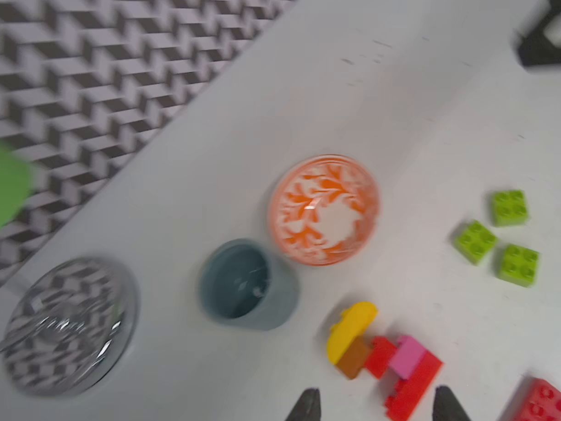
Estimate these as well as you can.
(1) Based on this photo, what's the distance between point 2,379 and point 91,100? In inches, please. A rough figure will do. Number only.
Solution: 13
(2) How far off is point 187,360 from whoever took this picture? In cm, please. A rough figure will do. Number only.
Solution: 36
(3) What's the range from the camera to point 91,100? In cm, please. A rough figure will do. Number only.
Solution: 48
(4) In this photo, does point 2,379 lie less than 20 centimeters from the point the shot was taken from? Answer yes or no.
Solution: No
